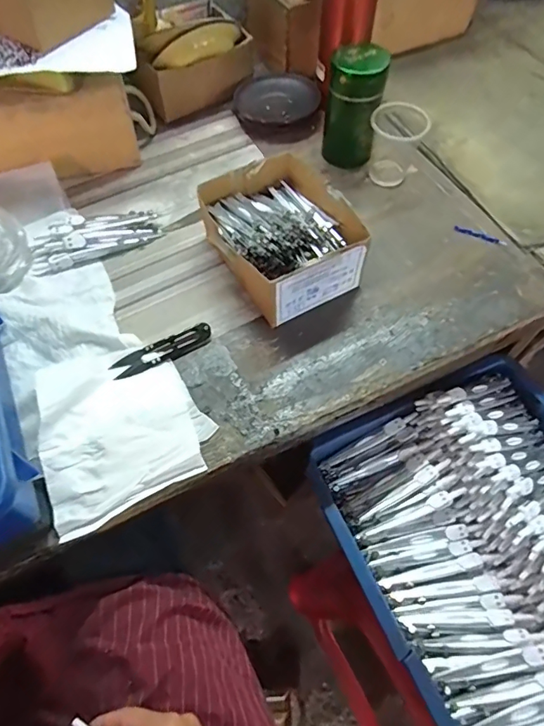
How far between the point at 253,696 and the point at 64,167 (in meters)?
0.596

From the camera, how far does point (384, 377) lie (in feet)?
1.398

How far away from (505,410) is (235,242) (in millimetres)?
343

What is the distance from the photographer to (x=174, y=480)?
0.376 m

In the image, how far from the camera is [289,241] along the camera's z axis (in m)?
0.439

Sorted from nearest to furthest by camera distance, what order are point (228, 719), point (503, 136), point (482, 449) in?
point (228, 719)
point (482, 449)
point (503, 136)

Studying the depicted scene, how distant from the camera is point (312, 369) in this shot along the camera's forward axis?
43.2cm

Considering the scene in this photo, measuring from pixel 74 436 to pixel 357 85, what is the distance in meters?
0.465

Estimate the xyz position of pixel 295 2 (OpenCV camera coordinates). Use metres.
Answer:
(0.030, -0.466, 0.583)

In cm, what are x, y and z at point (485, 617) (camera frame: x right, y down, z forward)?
(20.4, 24.4, 43.2)

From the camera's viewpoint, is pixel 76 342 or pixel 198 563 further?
pixel 198 563

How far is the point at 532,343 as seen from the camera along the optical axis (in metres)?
0.541

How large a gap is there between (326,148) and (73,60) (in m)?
0.296

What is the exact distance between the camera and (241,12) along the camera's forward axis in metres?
0.662

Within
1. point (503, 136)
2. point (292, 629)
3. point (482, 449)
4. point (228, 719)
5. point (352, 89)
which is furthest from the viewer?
point (292, 629)

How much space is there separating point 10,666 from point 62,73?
58.2 centimetres

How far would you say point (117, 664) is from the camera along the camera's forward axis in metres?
0.365

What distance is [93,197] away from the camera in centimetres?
55.3

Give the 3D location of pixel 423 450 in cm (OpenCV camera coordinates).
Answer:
(16.3, 9.5, 48.7)

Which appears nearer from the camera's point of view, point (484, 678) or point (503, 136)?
point (484, 678)

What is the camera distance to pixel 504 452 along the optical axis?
1.517 ft

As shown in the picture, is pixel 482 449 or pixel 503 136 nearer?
pixel 482 449

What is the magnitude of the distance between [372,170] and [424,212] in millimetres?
89
